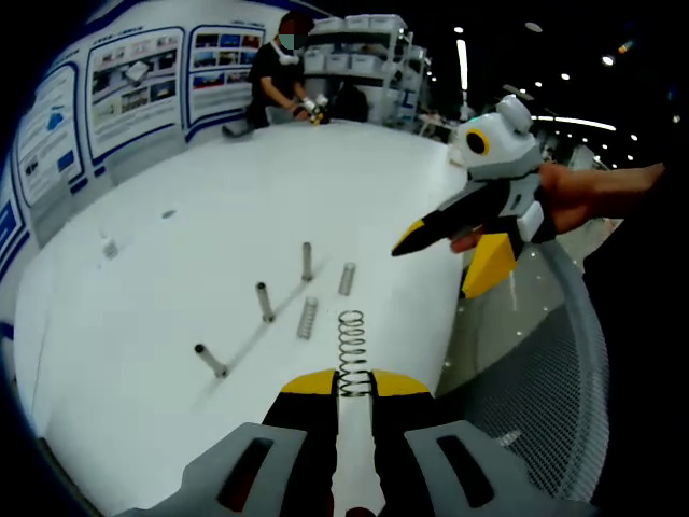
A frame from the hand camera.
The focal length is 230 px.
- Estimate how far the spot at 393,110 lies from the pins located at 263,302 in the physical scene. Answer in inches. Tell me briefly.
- Roughly 124.0 inches in a straight line.
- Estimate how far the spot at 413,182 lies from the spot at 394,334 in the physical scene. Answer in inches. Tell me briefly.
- Roughly 20.7 inches in a straight line.
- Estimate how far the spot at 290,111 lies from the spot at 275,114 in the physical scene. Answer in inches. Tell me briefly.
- Roughly 4.0 inches in a straight line.
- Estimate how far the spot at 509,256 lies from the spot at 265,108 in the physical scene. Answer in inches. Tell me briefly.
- Roughly 61.7 inches in a straight line.
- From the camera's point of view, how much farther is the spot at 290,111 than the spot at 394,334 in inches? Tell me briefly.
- Approximately 38.0 inches.
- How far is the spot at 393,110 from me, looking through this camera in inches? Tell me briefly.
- 98.3 inches from the camera.
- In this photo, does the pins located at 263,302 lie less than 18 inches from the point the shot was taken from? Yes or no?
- yes
